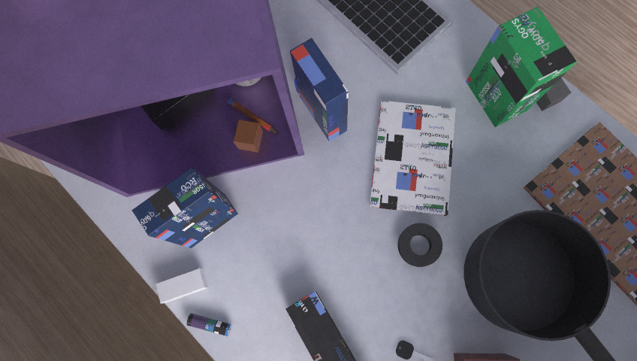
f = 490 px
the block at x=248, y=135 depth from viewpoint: 75.2 centimetres
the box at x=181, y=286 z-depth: 73.4 centimetres
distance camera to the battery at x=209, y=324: 72.4 centimetres
